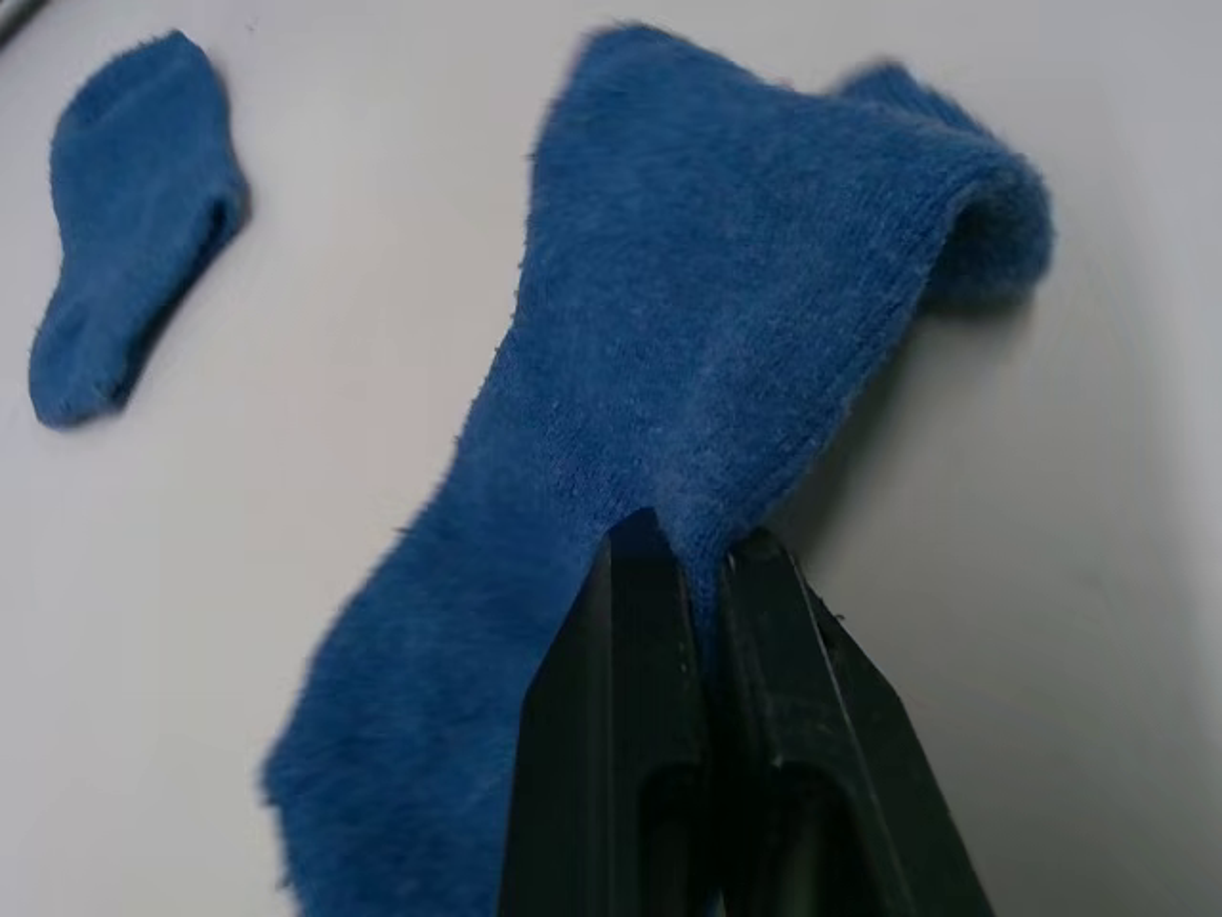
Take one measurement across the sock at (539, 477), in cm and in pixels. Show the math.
Real size: about 14.1 cm
Endpoints: (267, 794), (894, 66)
Apparent size = sqrt((894 - 267)^2 + (794 - 66)^2) = 961 px
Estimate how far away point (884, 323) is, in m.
0.080
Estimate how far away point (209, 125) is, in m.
0.267
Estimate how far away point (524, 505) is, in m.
0.114
